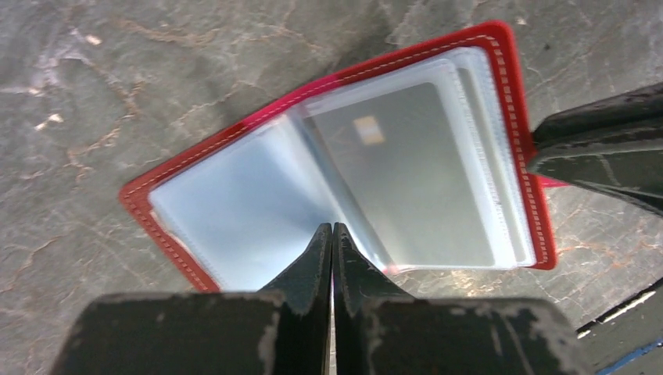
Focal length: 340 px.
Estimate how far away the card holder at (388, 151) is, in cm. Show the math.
True span ≈ 14.9 cm
Edge pixels: (138, 220), (532, 142)
Apparent span = √((532 - 138)² + (220 - 142)²) = 402 px
Depth = focal length · true span / apparent span = 340 · 14.9 / 402 = 12.6 cm
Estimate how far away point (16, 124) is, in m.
0.117
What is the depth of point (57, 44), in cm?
11.1
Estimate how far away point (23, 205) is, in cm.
12.7
